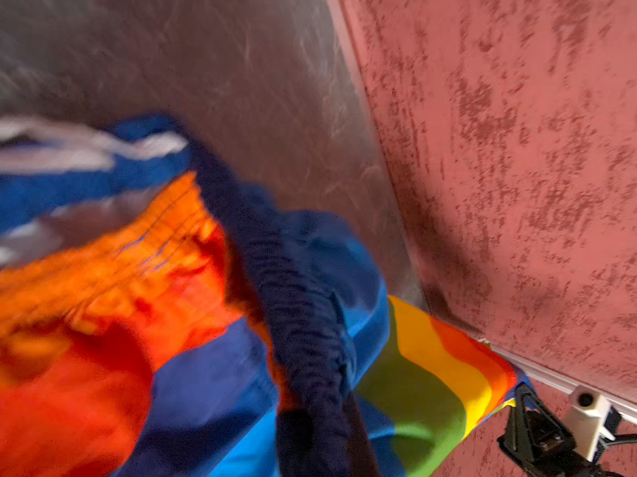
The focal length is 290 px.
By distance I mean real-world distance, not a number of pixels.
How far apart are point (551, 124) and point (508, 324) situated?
1.710 feet

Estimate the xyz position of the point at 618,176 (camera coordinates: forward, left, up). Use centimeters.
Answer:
(25.2, -27.4, 5.3)

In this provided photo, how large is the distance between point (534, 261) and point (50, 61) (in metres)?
0.522

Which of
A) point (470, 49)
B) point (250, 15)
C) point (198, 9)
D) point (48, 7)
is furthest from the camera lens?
point (470, 49)

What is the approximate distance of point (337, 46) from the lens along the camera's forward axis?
0.848 feet

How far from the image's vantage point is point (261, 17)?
19.6 centimetres

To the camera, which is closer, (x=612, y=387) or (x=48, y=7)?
(x=48, y=7)

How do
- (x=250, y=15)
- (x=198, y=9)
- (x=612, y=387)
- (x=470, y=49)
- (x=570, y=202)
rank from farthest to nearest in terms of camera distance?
(x=612, y=387) → (x=570, y=202) → (x=470, y=49) → (x=250, y=15) → (x=198, y=9)

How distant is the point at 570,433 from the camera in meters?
0.345

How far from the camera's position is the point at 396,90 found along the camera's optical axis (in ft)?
1.028

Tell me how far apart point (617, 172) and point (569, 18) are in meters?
0.144

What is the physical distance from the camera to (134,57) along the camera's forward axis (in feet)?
0.487

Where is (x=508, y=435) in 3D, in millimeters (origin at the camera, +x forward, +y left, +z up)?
(376, -258, -251)

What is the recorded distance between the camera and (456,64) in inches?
10.15

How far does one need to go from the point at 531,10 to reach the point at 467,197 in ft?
0.692

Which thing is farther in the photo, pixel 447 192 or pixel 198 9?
pixel 447 192

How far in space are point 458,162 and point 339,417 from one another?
34.3 cm

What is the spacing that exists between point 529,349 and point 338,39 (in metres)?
0.794

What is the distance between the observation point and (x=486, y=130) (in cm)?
29.0

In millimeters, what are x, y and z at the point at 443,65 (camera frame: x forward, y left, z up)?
(265, -116, 150)

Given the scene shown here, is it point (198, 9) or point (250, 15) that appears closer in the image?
point (198, 9)

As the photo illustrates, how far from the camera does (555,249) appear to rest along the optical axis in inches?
14.47

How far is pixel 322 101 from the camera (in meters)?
0.261
